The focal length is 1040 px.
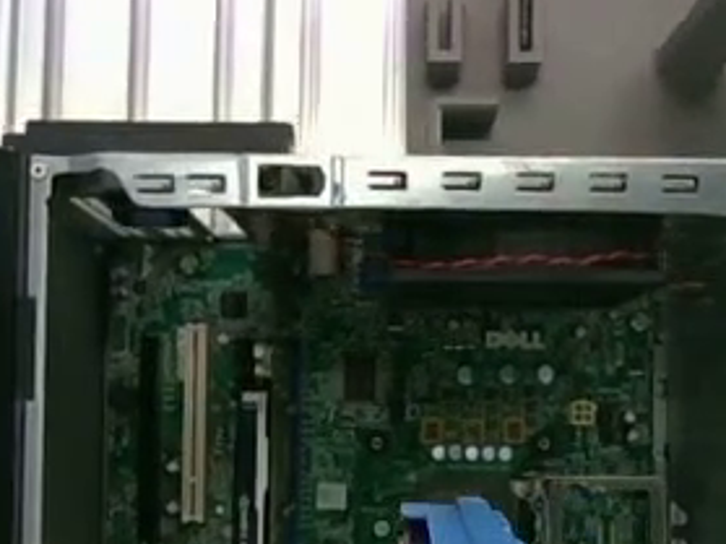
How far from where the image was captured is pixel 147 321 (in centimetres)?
46.5

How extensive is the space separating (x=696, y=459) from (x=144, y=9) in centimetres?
32.4

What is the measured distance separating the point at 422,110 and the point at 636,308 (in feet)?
0.439

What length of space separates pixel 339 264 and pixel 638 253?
0.162 metres

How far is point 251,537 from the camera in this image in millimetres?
381

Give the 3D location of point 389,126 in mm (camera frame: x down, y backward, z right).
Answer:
(-68, -496, 13)

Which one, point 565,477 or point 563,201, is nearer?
point 563,201

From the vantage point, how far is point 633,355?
0.458m

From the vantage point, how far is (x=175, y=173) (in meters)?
0.312

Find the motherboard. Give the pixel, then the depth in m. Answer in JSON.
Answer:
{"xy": [451, 435], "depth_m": 0.454}

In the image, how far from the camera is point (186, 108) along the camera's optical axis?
49.7 centimetres

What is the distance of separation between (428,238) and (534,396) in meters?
0.158

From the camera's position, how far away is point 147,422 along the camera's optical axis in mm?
455

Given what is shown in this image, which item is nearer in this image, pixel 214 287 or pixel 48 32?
pixel 214 287

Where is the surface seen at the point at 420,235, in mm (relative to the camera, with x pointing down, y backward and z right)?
(-11, -325, 18)

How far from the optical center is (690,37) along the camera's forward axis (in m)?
0.442

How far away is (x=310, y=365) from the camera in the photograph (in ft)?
1.511
